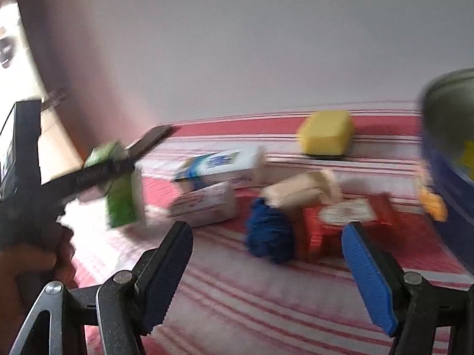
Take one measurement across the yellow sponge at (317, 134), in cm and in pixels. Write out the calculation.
Actual size ≈ 7.1 cm
Edges: (297, 134), (354, 134)
Size in pixels = 354 - 297 = 57 px
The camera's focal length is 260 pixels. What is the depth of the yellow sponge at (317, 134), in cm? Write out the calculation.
Distance = focal length · actual size / size in pixels = 260 · 7.1 / 57 = 32.4 cm
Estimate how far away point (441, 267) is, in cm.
14.3
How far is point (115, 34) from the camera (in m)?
0.518
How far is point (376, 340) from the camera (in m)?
0.118
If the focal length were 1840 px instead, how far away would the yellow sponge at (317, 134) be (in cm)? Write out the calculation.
Distance = focal length · actual size / size in pixels = 1840 · 7.1 / 57 = 229.2 cm
